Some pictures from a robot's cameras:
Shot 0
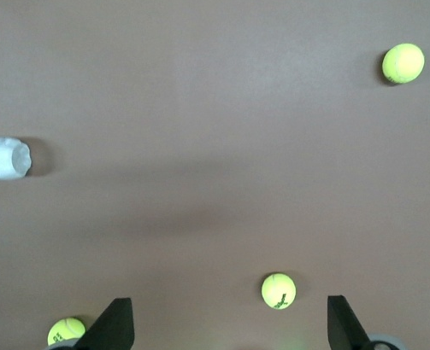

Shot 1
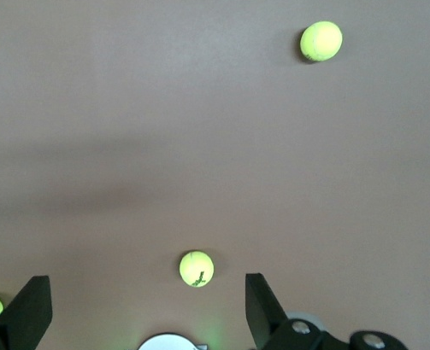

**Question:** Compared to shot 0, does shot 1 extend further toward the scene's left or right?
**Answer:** right

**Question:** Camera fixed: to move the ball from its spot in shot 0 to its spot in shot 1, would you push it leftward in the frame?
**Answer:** yes

